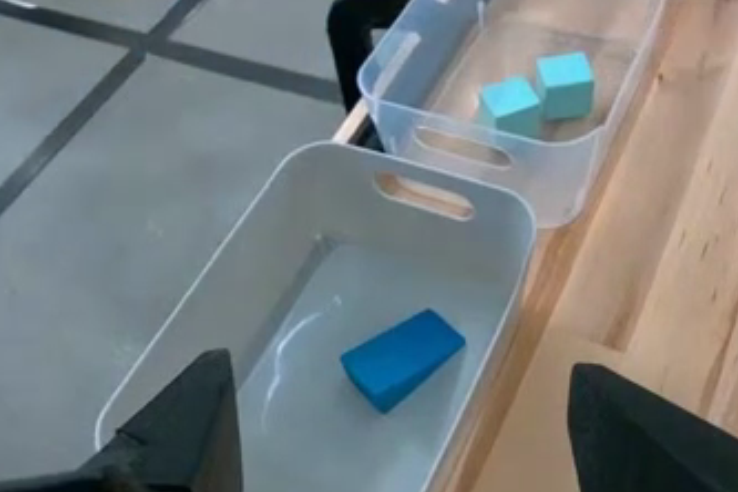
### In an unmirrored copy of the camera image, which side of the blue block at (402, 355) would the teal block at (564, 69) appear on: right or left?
right

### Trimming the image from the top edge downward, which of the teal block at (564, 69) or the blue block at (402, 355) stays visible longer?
the blue block

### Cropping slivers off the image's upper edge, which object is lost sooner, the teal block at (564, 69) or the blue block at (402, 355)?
the teal block

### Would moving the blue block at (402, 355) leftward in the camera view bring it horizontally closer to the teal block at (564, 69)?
no

